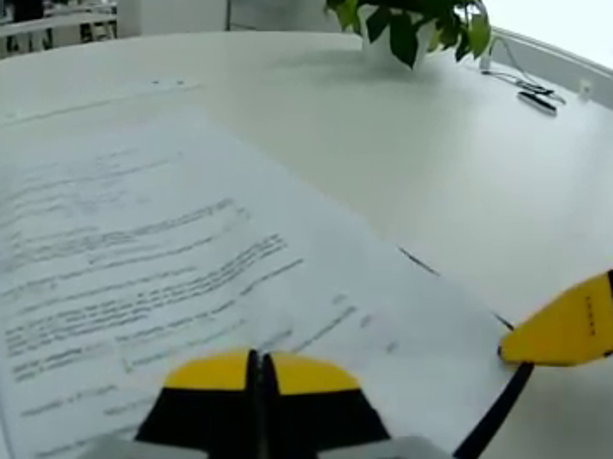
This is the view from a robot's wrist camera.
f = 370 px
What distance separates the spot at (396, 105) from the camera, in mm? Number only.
455

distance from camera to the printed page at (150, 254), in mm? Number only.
158

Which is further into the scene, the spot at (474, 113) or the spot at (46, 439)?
spot at (474, 113)

